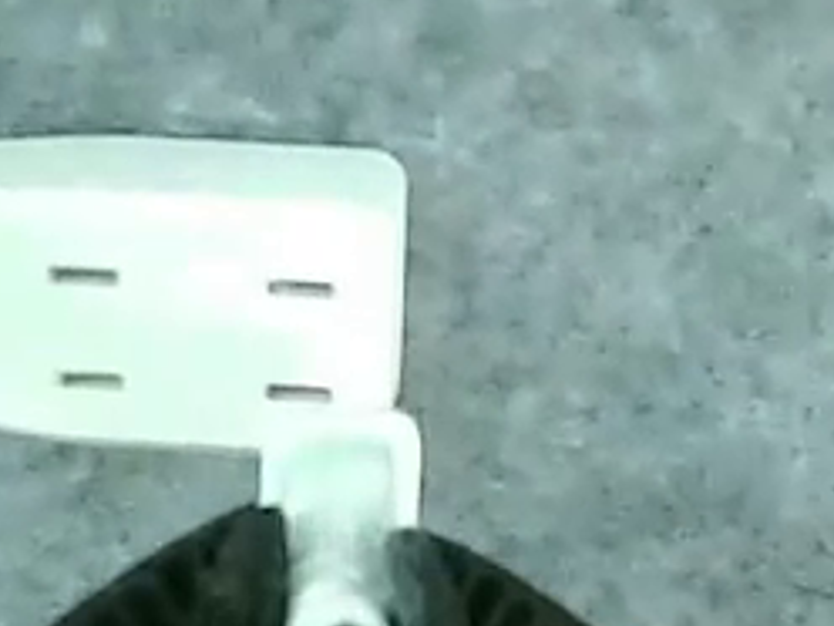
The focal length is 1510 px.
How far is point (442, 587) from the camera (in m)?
0.12
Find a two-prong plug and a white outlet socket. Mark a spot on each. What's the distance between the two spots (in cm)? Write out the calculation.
Two-prong plug: pixel (341, 479), depth ≈ 14.3 cm
White outlet socket: pixel (153, 291), depth ≈ 15.1 cm
Difference across the image ≈ 2.6 cm
Depth difference = 15.1 − 14.3 = 0.8 cm
Distance = √(difference across the image² + depth difference²) = √(2.6² + 0.8²) = 2.7 cm
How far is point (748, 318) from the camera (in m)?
0.17
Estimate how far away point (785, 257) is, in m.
0.17
